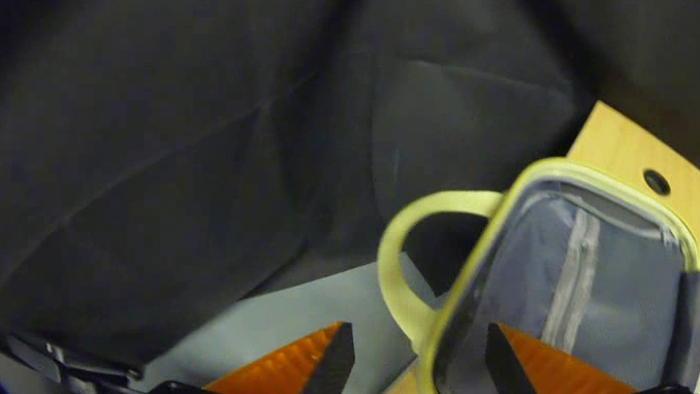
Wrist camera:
[INFO] point [451, 86] distance from lens: 21 in
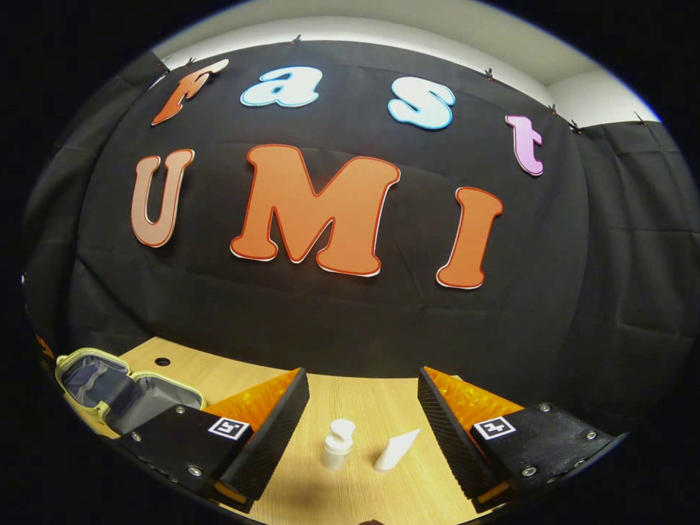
[INFO] the wooden table at [402, 408] distance from lens: 20 in
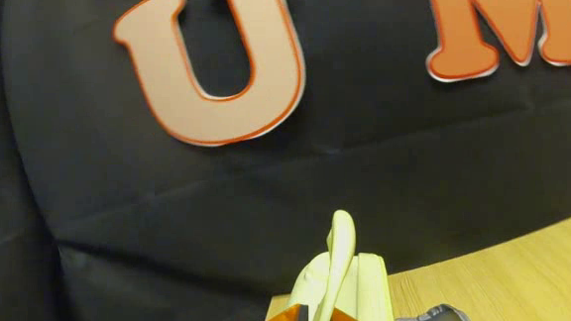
[INFO] the wooden tabletop at [552, 282] distance from lens: 14 in
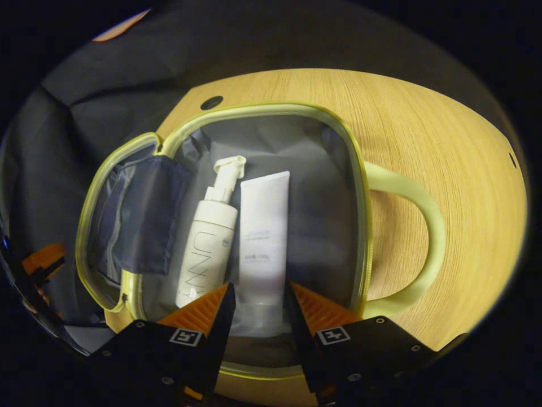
[INFO] the white pump bottle at [208, 243] distance from lens: 6 in
